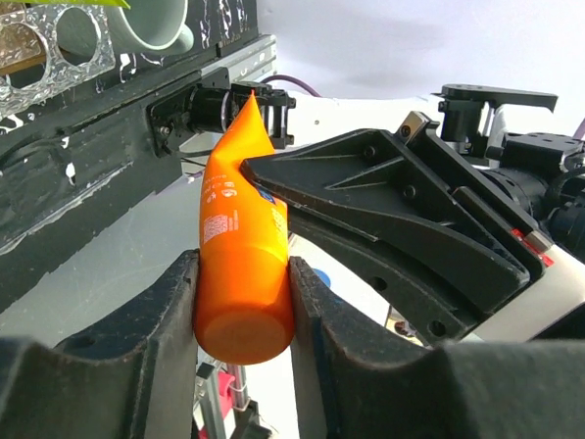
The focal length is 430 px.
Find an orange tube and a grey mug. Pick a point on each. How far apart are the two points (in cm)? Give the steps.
Orange tube: at (240, 214), depth ≈ 14.5 cm
Grey mug: at (147, 8), depth ≈ 37.1 cm
Difference in the image plane ≈ 19.9 cm
Depth difference = 37.1 − 14.5 = 22.6 cm
Straight-line distance = √(difference in the image plane² + depth difference²) = √(19.9² + 22.6²) = 30.1 cm
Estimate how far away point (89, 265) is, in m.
0.475
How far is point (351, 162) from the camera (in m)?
0.212
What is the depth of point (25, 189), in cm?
38.6
